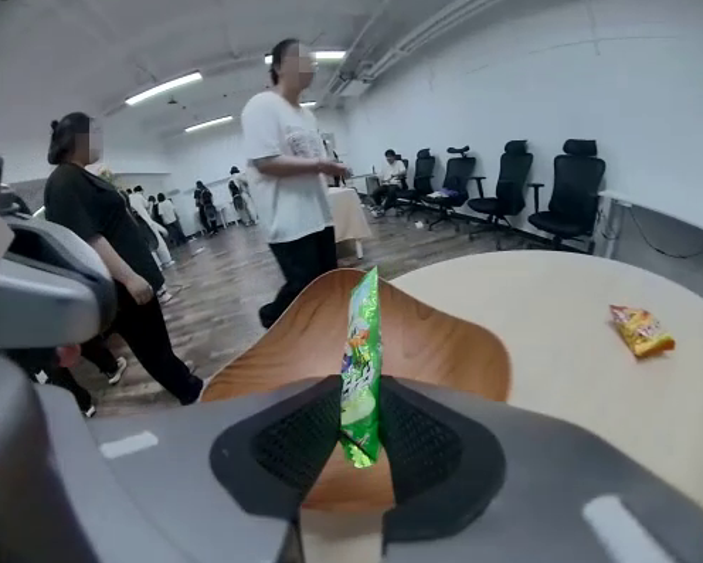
Distance of the spot at x=393, y=104 from camera < 7 metres?
Yes.
How far does the camera sit from the spot at x=176, y=202? A rough figure will do. Tell me briefly.
Somewhere near 4.6 metres.
If I'm looking through this camera, how far away is the spot at x=489, y=305? A rough figure will do. Tell me briefly.
I'd estimate 0.3 metres.
More than 1 metre between the camera and the spot at x=452, y=251?
Yes.
Find the distance between the spot at x=424, y=179 and the camera. A rough figure will do. Tell me briefly.
Estimated at 3.1 metres.
the spot at x=340, y=114 further than 3 metres from cam
Yes.
